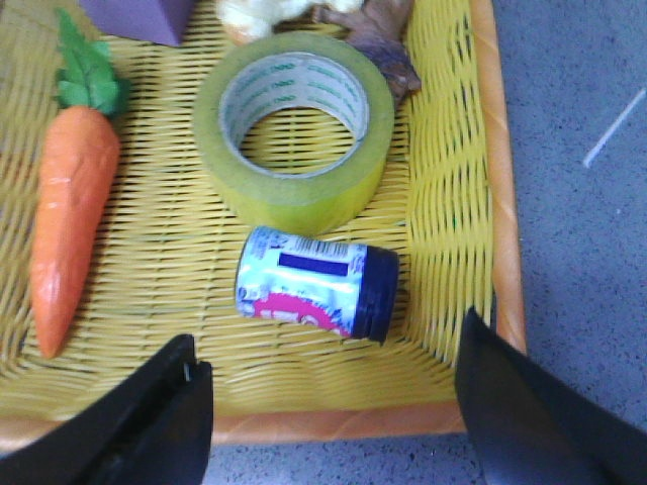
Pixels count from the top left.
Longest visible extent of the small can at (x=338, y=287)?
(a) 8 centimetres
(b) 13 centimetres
a
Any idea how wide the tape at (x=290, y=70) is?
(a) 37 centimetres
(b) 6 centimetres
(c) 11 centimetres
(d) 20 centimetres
c
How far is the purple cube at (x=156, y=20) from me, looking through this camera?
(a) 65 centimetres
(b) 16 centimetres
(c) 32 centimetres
c
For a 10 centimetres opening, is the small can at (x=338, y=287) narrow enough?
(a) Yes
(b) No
a
